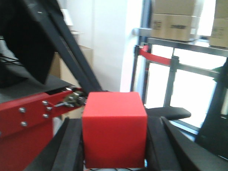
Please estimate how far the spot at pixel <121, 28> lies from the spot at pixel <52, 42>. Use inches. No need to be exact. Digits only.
47
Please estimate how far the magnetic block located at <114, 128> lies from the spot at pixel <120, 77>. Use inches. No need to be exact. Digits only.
70
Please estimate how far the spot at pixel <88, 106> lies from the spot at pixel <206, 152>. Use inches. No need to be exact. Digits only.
2
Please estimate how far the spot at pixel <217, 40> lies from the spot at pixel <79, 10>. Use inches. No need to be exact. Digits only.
57
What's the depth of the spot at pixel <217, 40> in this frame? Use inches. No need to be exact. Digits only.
42
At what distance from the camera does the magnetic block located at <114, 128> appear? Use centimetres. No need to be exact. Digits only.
9
